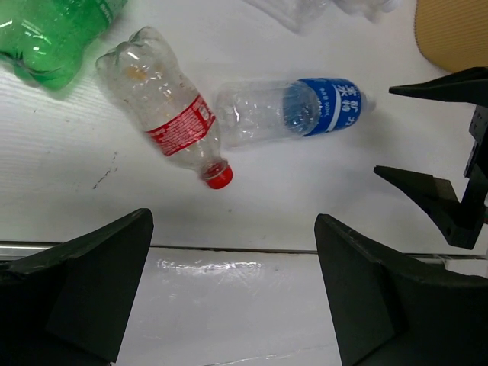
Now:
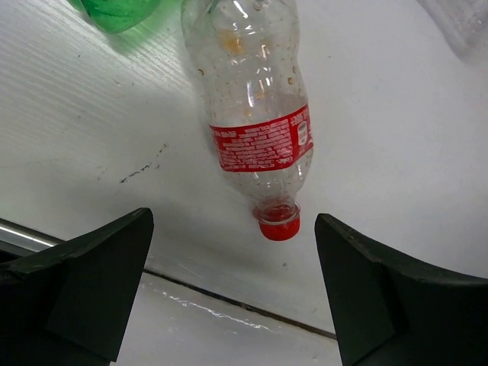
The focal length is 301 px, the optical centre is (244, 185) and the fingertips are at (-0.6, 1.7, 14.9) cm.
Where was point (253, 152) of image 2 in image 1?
[179, 136]
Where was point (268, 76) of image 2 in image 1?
[167, 88]
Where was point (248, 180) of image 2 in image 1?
[184, 154]
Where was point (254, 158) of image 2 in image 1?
[181, 139]
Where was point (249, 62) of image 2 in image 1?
[153, 84]
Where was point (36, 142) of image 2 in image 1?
[24, 179]
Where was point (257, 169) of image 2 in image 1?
[186, 145]
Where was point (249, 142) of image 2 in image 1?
[174, 131]
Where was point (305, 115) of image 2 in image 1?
[200, 101]
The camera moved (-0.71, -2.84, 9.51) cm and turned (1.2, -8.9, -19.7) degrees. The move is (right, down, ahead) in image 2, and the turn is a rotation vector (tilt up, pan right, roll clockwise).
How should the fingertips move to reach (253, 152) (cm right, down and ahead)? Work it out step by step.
Same point in image 1: (179, 136)
Lens distortion: small
With the camera's turn undone = (179, 136) rotated by (-1.2, 8.9, 19.7) degrees = (245, 132)
Disparity in y = 132 - 152 = -20 px
Pixels from centre = 132 - 185 = -53 px
Depth = (focal length * move down - pixels from centre * move ahead) / disparity = (301 * (-2.84) - (-53) * 9.51) / (-20) = (-854.84 - (-504.03)) / (-20) = -350.81 / (-20) = 17.5 cm
Right of the camera = (x - centre x) * depth / focal length = (253 - 244) * 17.5 / 301 = 0.5 cm
Down from the camera = (y - centre y) * depth / focal length = (152 - 185) * 17.5 / 301 = -1.9 cm
From the fingertips = (right, down, depth) - fingertips = (0.5, -1.9, 17.5) - (-0.6, 1.7, 14.9) = (1.1, -3.6, 2.6) cm
Between the fingers? no
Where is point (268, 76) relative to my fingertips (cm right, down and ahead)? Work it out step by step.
Same point in image 1: (167, 88)
Lens distortion: small
With the camera's turn undone = (167, 88) rotated by (-1.2, 8.9, 19.7) degrees = (250, 85)
Disparity in x = 250 - 268 = -18 px
Pixels from centre = 250 - 244 = 6 px
Depth = (focal length * move right - pixels from centre * move ahead) / disparity = (301 * (-0.71) - 6 * 9.51) / (-18) = (-213.71 - 57.06) / (-18) = -270.77 / (-18) = 15.0 cm
Right of the camera = (x - centre x) * depth / focal length = (268 - 244) * 15.0 / 301 = 1.2 cm
Down from the camera = (y - centre y) * depth / focal length = (76 - 185) * 15.0 / 301 = -5.4 cm
From the fingertips = (right, down, depth) - fingertips = (1.2, -5.4, 15.0) - (-0.6, 1.7, 14.9) = (1.8, -7.1, 0.1) cm
Between the fingers? no
